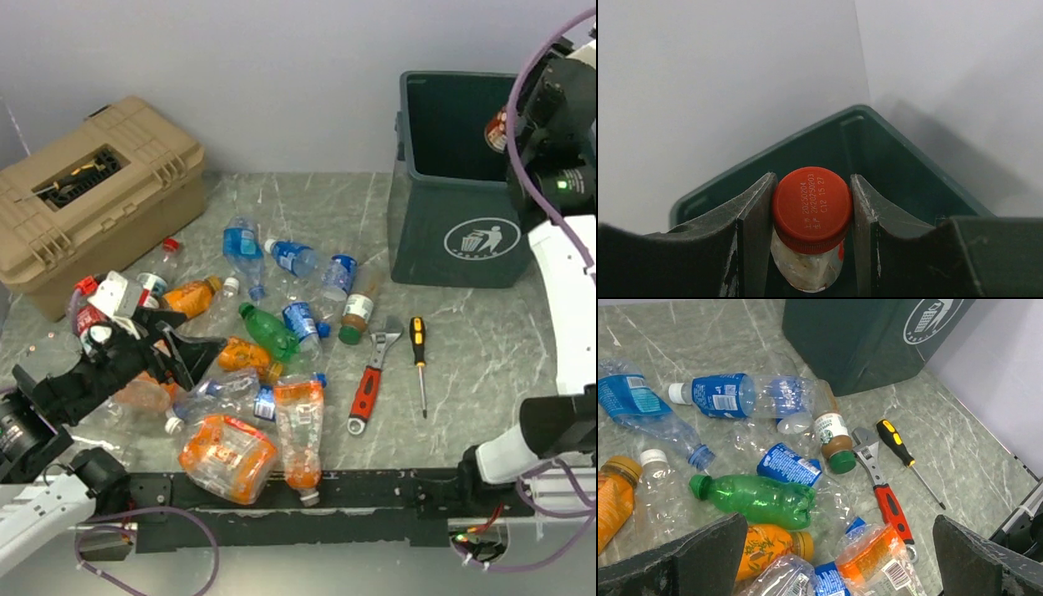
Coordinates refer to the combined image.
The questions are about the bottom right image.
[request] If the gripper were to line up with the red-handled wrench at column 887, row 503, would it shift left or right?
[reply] right
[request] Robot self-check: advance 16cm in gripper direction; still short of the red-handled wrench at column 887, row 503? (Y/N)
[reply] Y
